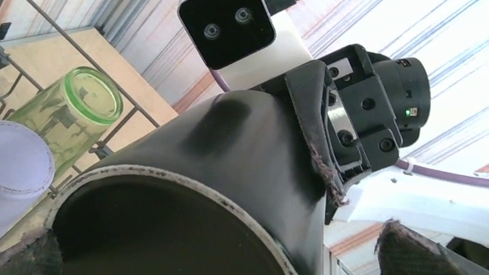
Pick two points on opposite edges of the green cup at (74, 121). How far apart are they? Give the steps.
True size ~ 6.6 cm
Edges: (49, 85), (91, 146)
Apparent size = sqrt((91 - 49)**2 + (146 - 85)**2) = 74 px
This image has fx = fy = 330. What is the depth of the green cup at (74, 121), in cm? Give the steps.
Distance from the camera = focal length * true size / apparent size = 330 * 6.6 / 74 = 29.4 cm
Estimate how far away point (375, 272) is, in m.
0.825
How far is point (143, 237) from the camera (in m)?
0.083
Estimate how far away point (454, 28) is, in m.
0.589
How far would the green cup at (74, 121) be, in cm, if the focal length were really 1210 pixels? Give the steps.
Distance from the camera = focal length * true size / apparent size = 1210 * 6.6 / 74 = 107.9 cm
